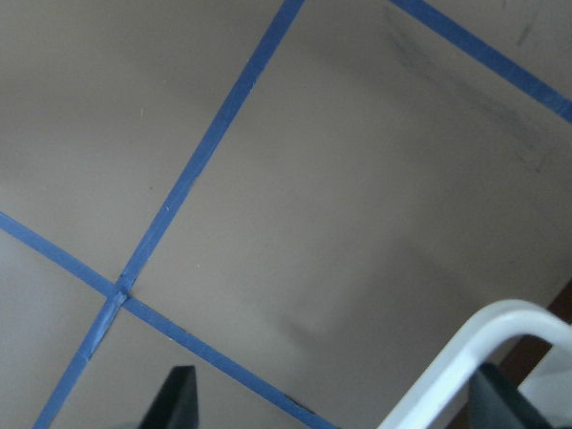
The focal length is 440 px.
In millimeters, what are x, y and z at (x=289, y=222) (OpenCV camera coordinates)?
(2, 5, 270)

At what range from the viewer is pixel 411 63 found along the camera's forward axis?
0.249 metres

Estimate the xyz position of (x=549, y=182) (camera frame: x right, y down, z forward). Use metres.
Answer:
(0.154, -0.018, 0.252)

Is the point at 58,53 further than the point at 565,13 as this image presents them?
Yes

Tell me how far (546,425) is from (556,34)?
0.219 metres

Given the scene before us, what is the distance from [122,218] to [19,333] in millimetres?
109

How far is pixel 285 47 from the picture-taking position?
25.4 cm

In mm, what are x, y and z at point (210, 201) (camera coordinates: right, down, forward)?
(-46, -8, 272)

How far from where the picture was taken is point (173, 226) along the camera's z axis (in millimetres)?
277

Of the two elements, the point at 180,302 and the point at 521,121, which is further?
the point at 180,302

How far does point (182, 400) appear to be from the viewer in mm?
129

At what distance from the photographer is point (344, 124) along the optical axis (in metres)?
0.258

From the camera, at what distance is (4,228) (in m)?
0.287

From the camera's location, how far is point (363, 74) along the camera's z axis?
0.252 meters

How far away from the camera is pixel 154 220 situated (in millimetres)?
278

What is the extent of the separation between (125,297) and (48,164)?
96 mm

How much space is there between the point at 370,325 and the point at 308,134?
4.89 inches

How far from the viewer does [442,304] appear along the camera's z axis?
0.270m

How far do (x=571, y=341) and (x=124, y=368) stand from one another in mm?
257

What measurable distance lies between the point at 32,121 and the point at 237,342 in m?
0.187
